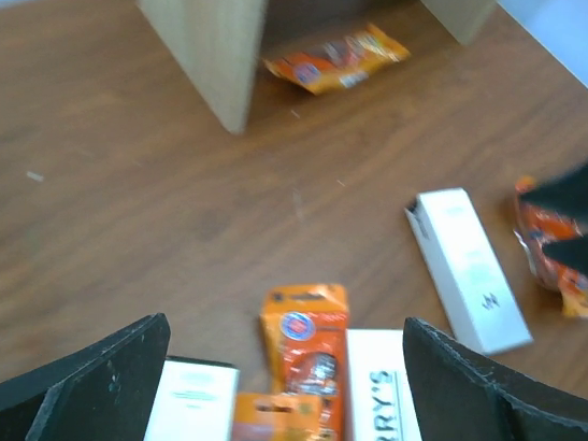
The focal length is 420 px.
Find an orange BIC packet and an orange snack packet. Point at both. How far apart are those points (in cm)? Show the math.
Orange BIC packet: at (334, 65), depth ≈ 47.8 cm
Orange snack packet: at (540, 226), depth ≈ 46.7 cm
Gap in the image plane ≈ 29.5 cm
Depth gap = 47.8 - 46.7 = 1.1 cm
Distance = √(gap in the image plane² + depth gap²) = √(29.5² + 1.1²) = 29.5 cm
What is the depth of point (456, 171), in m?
0.50
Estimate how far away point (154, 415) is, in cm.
29.0
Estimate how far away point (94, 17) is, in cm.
45.6
